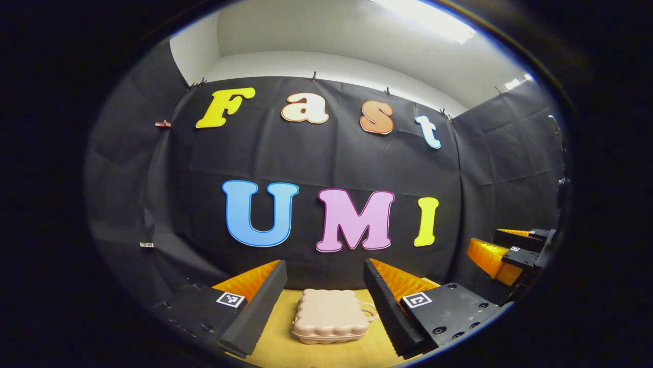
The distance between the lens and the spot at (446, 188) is 814 mm.
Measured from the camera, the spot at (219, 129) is 727 mm away.
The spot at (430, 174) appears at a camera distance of 826 mm.
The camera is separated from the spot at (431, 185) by 811 mm.
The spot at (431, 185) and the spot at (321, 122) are 742 mm apart.
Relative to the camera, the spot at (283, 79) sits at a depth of 864 mm.
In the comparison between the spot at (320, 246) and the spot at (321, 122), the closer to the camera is the spot at (320, 246).
